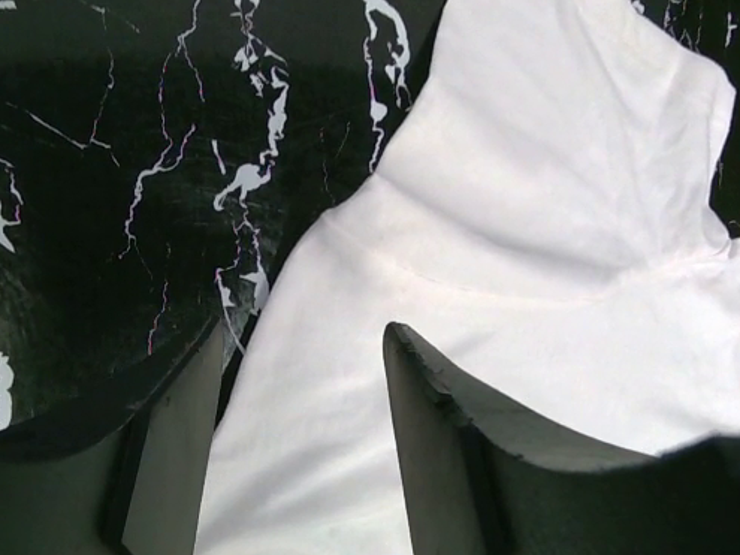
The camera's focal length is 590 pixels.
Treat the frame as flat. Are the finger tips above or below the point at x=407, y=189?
below
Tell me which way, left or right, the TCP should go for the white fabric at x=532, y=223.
right
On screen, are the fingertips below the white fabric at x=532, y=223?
yes
